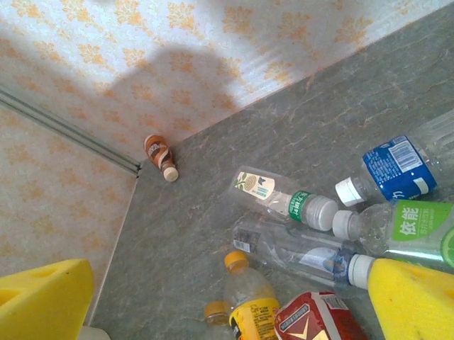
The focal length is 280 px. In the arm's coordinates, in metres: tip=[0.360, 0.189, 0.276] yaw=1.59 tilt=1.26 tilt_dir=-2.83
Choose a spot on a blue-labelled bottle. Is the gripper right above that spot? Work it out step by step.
Blue-labelled bottle: at (406, 168)
Where the gripper would land: below the image
Error right in the image ≈ 0.054 m
Error up in the image ≈ 0.137 m
Image right, in the arm's axes = (cos(yaw), sin(yaw)) = (cos(1.59), sin(1.59)) = (-0.019, 1.000)
Image up, in the arm's axes = (-sin(yaw), cos(yaw)) = (-1.000, -0.019)
Move = error right × image right + error up × image up = 0.054 × (-0.019, 1.000) + 0.137 × (-1.000, -0.019) = (-0.138, 0.051) m
Goal = tip + move = (0.360, 0.189) + (-0.138, 0.051) = (0.222, 0.240) m
Distance to move = √((-0.138)² + 0.051²) = 0.147 m
Lined up (within 0.02 m)? 0.147 ≥ 0.02, so no
